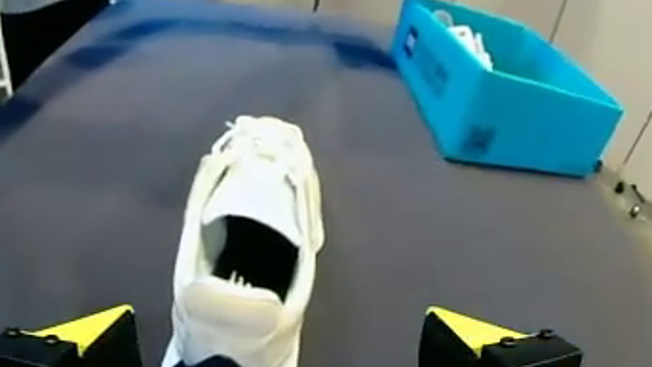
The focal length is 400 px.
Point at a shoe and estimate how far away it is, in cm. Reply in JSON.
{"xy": [223, 320], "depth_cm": 18.6}
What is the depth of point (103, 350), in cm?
9.1
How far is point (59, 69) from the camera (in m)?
0.58
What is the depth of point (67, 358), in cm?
7.3
